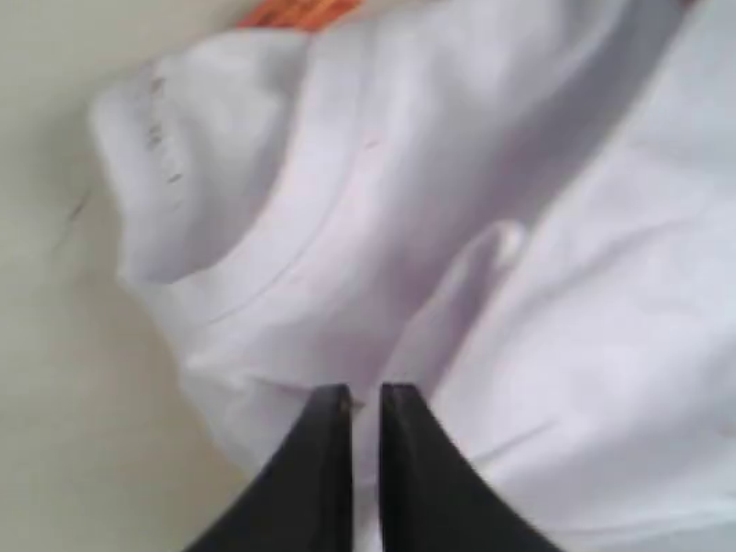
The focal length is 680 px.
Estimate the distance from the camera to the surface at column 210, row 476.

~248 millimeters

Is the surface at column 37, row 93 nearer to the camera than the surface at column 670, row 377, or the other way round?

the surface at column 670, row 377

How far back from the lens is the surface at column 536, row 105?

~179 millimeters

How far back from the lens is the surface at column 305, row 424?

~100 millimeters

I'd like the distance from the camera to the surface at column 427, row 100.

~182 millimeters

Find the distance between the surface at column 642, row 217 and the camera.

~172 millimeters

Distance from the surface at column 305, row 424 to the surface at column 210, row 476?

~164 millimeters

